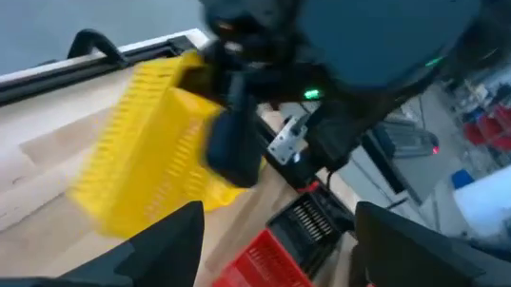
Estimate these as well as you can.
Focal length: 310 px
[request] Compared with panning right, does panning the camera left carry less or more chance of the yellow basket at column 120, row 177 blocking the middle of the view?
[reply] more
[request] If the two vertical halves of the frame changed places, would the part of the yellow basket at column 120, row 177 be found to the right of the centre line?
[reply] yes
